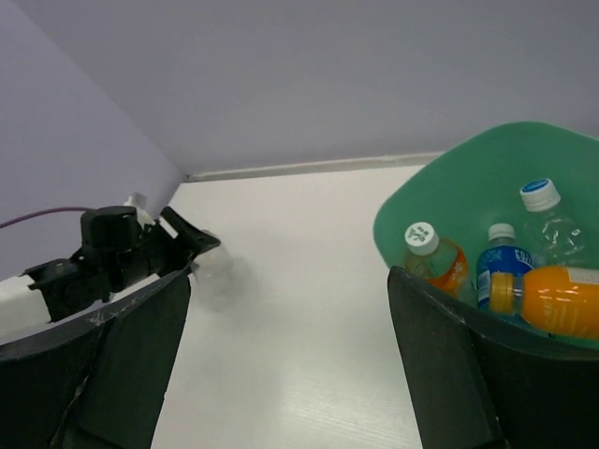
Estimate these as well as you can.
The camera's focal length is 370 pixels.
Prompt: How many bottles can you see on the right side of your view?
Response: There are four bottles on the right side.

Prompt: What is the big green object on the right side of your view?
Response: A green bin.

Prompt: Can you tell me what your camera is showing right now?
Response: I see a white table with a green bin of plastic bottles on the right, a black robot gripper by a clear object on the left, and my own dark gripper fingers at the bottom.

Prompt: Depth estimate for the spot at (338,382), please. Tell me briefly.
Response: Estimated at 53.5cm.

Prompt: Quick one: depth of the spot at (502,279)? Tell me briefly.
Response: About 36.2cm from the camera.

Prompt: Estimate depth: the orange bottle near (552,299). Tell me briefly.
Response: I'd say 32.0cm.

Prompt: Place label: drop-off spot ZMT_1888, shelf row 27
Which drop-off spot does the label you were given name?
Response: The label names drop-off spot ZMT_1888.

